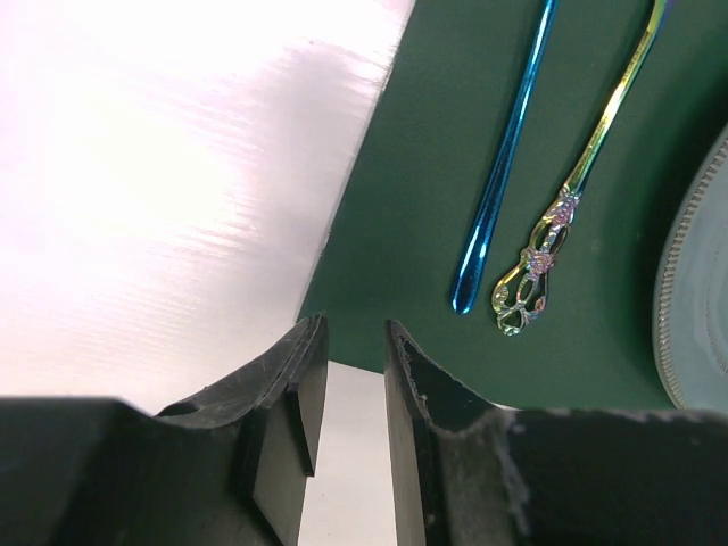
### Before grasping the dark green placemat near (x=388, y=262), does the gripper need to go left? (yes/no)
no

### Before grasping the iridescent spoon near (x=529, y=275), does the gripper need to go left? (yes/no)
no

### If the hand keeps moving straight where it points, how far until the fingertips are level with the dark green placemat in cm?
3.8

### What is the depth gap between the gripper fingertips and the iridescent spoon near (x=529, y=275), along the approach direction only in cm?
3.9

